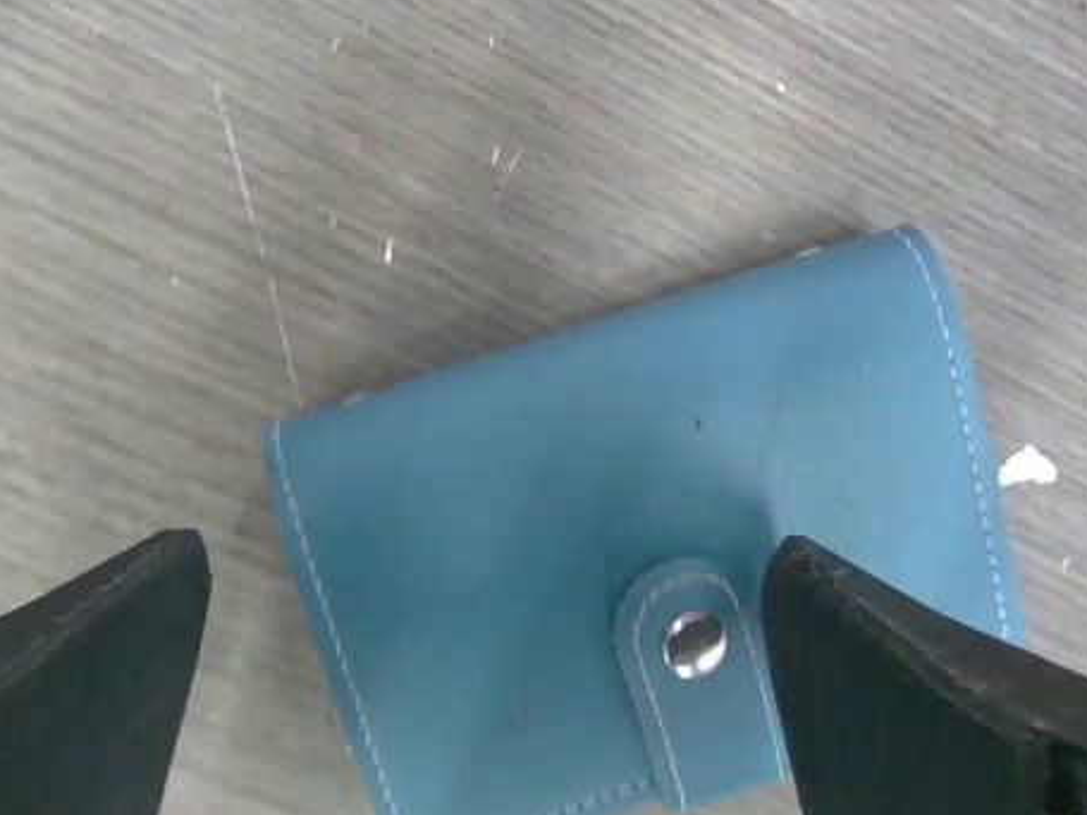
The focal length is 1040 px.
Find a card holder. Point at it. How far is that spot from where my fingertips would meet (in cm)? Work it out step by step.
Where the fingertips would meet: pixel (475, 559), depth ≈ 14.9 cm
Card holder: pixel (541, 505), depth ≈ 14.7 cm
Ahead = object depth - fingertip depth = 14.7 - 14.9 = -0.2 cm
Right of the fingertips ≈ 0.9 cm
Down from the fingertips ≈ -0.8 cm
Total distance = √(ahead² + right² + down²) = √((-0.2)² + 0.9² + (-0.8)²) = 1.2 cm
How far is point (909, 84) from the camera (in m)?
0.17
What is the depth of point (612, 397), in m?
0.15
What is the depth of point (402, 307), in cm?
16.2
